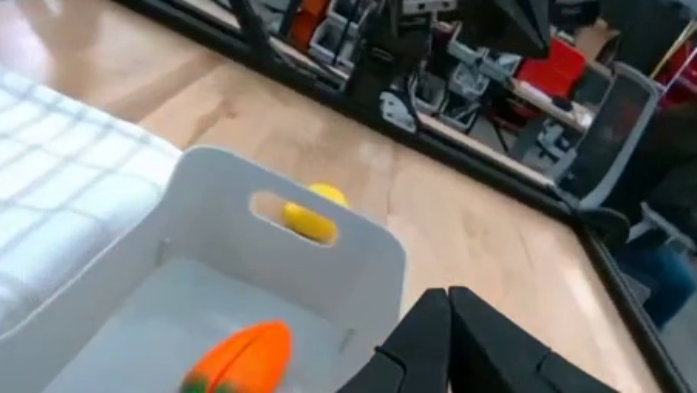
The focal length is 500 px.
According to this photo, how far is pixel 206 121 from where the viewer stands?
1.583ft

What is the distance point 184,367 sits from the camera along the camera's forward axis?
271 mm

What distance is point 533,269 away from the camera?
0.54 meters

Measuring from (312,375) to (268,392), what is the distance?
0.06 m

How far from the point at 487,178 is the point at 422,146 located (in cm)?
10.6

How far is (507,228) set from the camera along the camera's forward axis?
1.961 ft

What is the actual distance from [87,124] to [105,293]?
17.0 centimetres

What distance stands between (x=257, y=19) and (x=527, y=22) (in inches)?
14.17

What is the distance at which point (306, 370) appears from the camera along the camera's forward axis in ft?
0.99

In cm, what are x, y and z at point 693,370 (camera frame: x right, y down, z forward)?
(173.6, 87.5, 226.6)

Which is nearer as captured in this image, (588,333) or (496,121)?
(588,333)

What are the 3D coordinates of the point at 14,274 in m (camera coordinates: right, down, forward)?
(-0.163, 0.039, 0.256)

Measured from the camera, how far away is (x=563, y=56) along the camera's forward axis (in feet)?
6.89

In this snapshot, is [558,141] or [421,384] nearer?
[421,384]

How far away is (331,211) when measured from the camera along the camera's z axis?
12.47 inches

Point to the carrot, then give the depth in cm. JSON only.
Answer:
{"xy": [243, 367], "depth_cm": 24.4}

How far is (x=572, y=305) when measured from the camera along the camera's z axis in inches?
20.01

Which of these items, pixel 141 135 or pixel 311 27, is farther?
pixel 311 27
